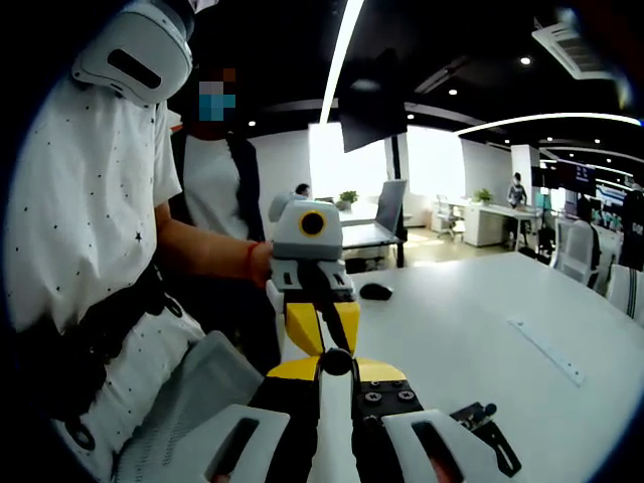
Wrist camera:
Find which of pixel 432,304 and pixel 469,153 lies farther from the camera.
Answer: pixel 469,153
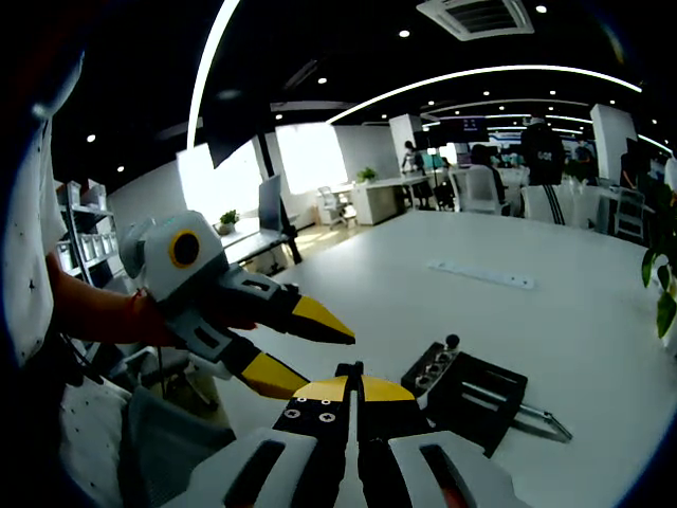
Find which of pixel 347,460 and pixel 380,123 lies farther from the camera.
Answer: pixel 380,123
